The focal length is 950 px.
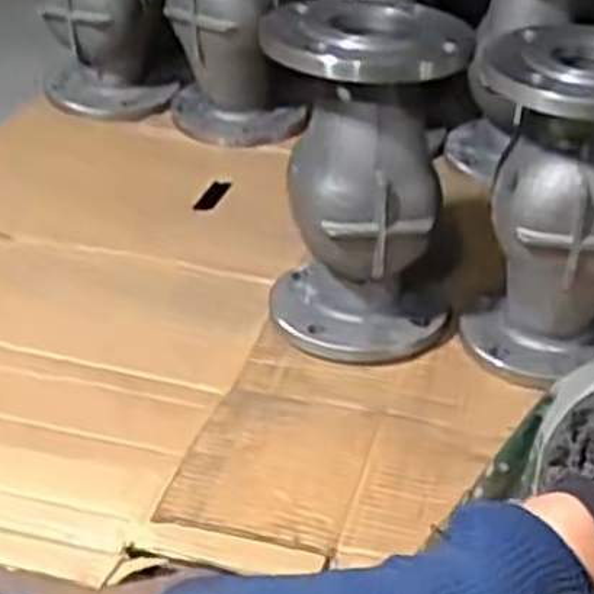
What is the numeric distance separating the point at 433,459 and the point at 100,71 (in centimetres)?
75.9

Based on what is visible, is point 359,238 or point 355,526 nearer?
point 355,526

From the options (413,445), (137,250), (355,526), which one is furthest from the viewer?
(137,250)

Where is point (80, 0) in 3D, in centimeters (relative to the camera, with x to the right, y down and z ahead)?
(-24.7, -34.0, 123.2)

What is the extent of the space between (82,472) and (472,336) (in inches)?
15.45

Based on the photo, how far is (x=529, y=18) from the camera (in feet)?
3.771

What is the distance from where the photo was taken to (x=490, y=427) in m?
0.841

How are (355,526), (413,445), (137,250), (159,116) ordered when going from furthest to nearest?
(159,116) → (137,250) → (413,445) → (355,526)

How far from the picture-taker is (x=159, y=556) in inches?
28.00

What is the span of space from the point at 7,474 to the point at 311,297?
1.103 feet

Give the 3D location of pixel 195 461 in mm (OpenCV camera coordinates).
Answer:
(-82, 133, 774)

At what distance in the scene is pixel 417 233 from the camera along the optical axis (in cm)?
85.1

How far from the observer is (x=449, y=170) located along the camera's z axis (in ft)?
4.085

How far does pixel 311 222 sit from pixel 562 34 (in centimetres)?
27.1

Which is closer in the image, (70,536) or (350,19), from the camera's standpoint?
(70,536)

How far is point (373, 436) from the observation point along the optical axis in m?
0.816

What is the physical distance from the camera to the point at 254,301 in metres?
0.963

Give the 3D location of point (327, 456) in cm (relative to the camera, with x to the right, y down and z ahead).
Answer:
(2.5, 13.3, 78.3)

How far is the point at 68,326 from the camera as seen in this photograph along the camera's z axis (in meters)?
0.972

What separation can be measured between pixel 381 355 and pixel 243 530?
0.254 meters

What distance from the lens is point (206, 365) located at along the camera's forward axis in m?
0.906

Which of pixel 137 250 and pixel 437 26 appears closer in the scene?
pixel 437 26

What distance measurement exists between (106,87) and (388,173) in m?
0.625
